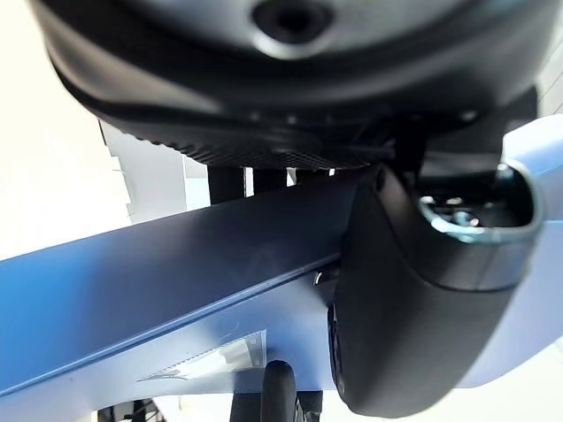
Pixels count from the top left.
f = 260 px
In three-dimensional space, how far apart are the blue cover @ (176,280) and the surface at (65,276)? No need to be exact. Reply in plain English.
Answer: It's about 36 millimeters.
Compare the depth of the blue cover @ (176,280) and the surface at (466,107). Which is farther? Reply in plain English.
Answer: Looks like the blue cover @ (176,280).
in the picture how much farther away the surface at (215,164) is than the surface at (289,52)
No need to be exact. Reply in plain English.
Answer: Around 34 millimeters deeper.
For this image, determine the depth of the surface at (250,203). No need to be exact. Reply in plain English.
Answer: About 91 millimeters from the camera.
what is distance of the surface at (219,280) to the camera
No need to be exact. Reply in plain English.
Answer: 78 millimeters from the camera.
